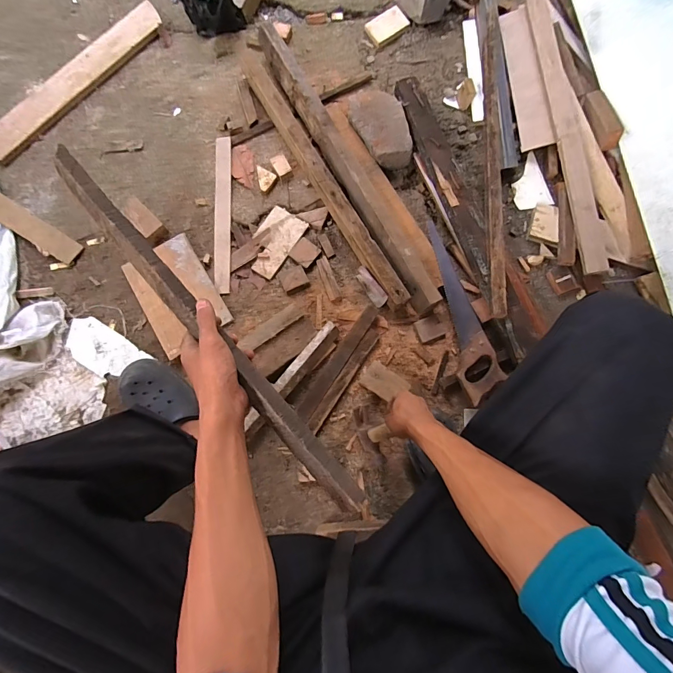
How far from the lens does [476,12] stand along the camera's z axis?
102.0cm

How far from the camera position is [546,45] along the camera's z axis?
36.48 inches

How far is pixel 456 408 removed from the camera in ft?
2.702

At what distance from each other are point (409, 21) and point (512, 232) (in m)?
0.694

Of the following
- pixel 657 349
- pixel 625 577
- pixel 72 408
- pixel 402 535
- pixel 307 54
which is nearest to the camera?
pixel 625 577

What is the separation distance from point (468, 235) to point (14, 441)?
3.648 ft

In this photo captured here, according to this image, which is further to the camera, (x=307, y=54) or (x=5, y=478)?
(x=307, y=54)

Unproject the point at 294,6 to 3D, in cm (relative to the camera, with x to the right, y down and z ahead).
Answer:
(-13.0, -102.2, 113.0)

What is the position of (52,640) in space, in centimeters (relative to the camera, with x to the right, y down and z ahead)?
(-21.8, 23.4, 28.1)

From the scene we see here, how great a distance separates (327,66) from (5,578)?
1.267 metres

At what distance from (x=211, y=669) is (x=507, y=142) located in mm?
1109

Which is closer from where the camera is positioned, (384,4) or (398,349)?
(398,349)

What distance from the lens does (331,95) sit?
39.36 inches

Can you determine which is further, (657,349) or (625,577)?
(657,349)

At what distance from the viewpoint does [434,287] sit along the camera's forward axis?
2.680 feet

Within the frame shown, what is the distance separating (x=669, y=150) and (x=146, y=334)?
1.262m

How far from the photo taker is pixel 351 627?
0.331 meters

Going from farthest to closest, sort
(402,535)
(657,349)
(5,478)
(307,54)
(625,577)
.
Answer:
(307,54), (402,535), (657,349), (5,478), (625,577)

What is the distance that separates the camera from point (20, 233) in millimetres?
897

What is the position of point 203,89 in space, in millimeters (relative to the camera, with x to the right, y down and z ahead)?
(-370, -688, 1015)

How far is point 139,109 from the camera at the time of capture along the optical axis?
1.016 m

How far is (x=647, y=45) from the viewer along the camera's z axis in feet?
2.770

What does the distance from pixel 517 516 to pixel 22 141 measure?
1.373 m
